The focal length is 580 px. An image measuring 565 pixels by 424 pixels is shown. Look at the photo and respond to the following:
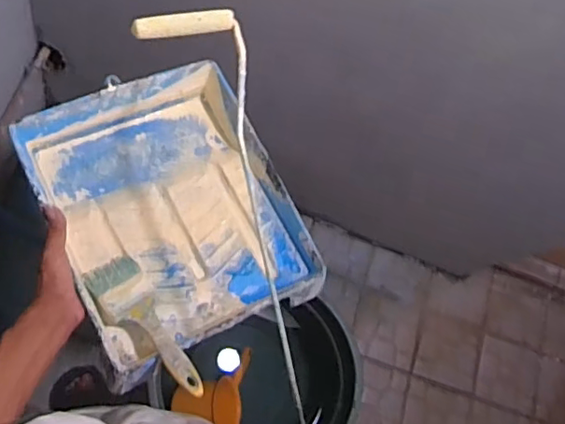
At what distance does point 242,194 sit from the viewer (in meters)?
0.802

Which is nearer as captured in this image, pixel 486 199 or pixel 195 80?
pixel 195 80

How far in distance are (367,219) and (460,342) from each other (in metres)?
0.481

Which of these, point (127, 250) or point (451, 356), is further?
point (451, 356)

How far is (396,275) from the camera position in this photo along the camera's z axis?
1.742 meters

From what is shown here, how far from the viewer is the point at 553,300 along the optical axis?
180.9 cm

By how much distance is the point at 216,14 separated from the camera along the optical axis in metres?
0.606

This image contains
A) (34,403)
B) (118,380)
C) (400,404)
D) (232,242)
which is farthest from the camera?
(400,404)

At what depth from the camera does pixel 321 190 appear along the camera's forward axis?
1.661m

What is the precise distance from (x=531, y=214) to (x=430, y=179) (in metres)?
0.307

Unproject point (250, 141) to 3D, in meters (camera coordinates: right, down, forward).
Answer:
(-0.044, -0.097, 0.796)

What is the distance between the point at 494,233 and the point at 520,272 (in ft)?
0.443

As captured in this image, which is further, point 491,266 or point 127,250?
point 491,266

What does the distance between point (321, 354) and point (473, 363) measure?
0.589m

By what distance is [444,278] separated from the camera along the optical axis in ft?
5.815

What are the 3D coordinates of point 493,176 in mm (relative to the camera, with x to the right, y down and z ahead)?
(614, -102, 1734)

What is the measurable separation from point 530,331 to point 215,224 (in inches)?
54.06

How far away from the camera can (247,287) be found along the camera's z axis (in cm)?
74.8

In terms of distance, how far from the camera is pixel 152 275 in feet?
2.371

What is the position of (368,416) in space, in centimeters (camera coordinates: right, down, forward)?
(24.6, 59.0, 169.1)

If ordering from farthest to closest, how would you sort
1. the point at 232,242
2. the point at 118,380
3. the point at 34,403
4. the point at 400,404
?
the point at 400,404 > the point at 34,403 > the point at 232,242 > the point at 118,380

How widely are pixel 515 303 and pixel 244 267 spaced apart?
1.311 metres

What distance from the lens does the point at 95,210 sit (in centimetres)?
74.5
